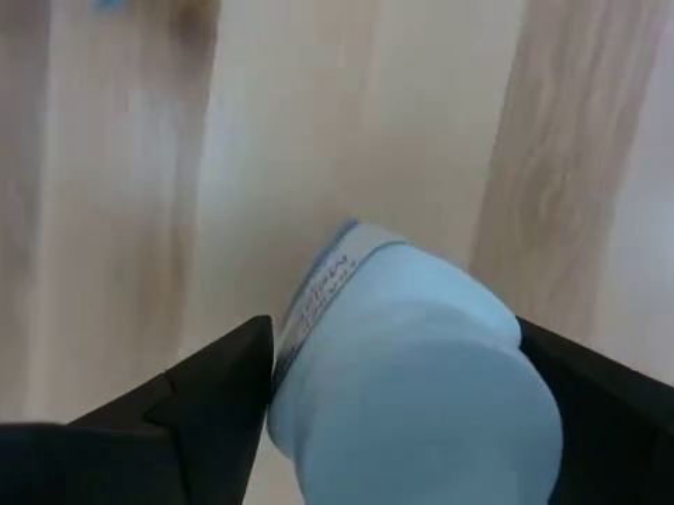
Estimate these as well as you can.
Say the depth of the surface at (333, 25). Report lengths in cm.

13.3 centimetres

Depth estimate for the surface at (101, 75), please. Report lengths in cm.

12.9 centimetres

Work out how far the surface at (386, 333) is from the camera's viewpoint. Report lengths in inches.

2.7 inches

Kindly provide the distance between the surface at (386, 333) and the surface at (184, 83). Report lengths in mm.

101 millimetres

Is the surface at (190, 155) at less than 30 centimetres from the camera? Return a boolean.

true

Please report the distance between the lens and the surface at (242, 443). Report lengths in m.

0.082 metres

